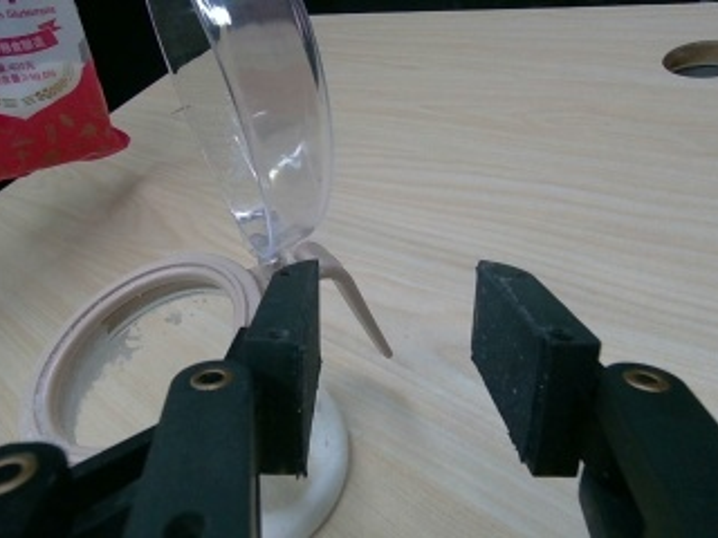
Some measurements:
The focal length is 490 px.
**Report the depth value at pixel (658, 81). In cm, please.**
31.7cm

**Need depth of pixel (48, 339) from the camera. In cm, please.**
31.0cm

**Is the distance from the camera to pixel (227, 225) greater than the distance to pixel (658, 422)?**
yes

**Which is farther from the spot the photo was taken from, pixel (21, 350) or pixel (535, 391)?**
pixel (21, 350)

